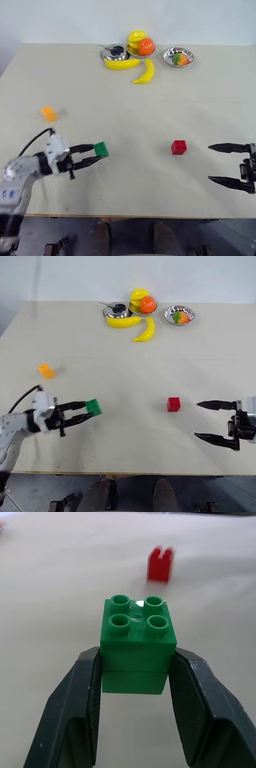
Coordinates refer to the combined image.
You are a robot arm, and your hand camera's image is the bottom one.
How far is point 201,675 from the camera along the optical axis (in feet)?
0.233

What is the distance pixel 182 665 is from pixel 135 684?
28mm

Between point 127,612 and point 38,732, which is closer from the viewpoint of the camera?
point 38,732

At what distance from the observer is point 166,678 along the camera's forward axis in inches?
3.90

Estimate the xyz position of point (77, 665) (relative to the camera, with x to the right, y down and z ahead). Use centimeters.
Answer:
(-1.9, 0.9, 7.6)

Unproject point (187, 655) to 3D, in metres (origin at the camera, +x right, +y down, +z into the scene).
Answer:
(0.024, 0.006, 0.086)

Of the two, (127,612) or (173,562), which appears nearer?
(127,612)

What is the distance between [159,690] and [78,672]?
0.154ft

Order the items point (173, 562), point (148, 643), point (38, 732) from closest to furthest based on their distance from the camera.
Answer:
point (38, 732), point (148, 643), point (173, 562)

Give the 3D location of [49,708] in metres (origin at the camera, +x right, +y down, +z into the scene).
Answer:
(-0.023, 0.020, 0.062)

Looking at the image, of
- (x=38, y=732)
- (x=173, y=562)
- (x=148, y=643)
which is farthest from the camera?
(x=173, y=562)

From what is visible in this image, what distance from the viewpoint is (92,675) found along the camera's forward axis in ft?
0.234

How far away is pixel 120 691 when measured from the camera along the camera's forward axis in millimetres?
103

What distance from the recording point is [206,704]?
62mm

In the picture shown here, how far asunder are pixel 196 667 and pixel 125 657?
0.029 meters

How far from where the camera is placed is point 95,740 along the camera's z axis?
0.068 meters

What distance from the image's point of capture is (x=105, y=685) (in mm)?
101

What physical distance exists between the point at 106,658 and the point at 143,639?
0.019 m

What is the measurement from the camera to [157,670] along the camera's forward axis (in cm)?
9.6

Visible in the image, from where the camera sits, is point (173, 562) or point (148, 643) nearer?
point (148, 643)

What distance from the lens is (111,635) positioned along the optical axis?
8.7cm

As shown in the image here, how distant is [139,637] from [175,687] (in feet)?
0.084
